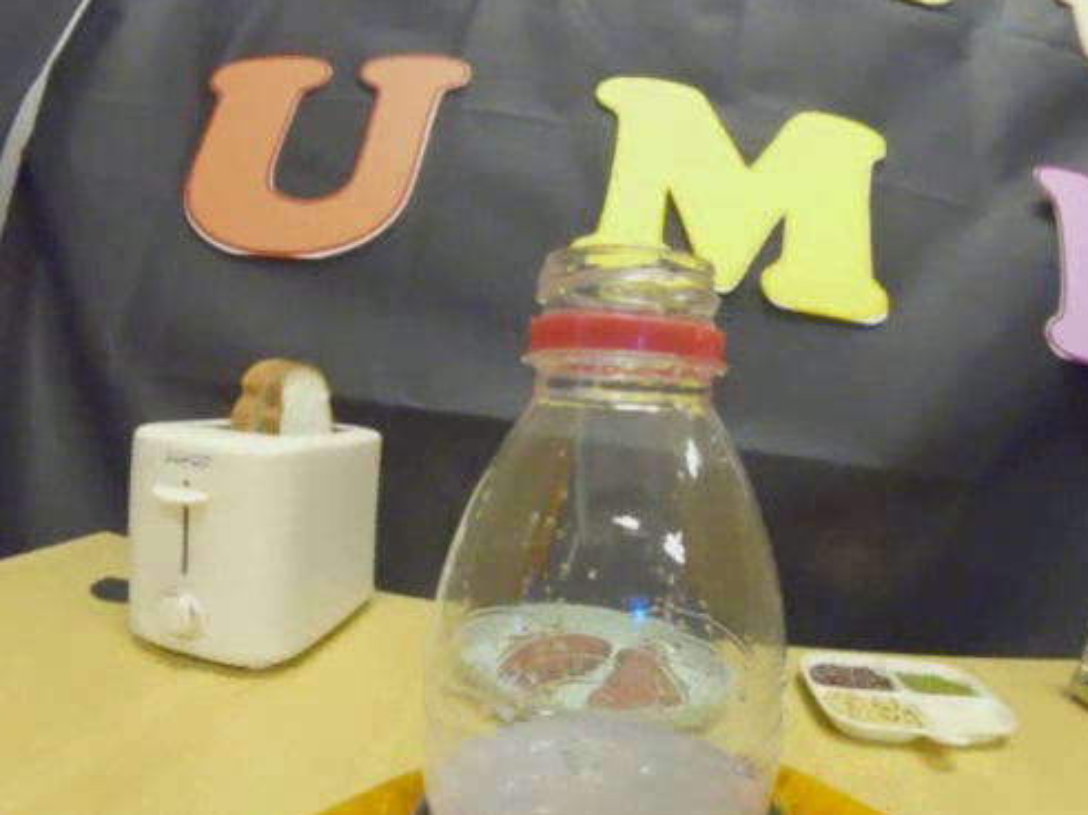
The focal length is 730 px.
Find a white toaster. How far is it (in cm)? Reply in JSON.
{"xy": [258, 503], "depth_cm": 39.3}
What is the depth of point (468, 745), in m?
0.103
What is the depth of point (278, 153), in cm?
66.1
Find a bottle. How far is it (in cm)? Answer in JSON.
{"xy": [612, 599], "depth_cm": 10.0}
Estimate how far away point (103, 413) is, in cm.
66.5
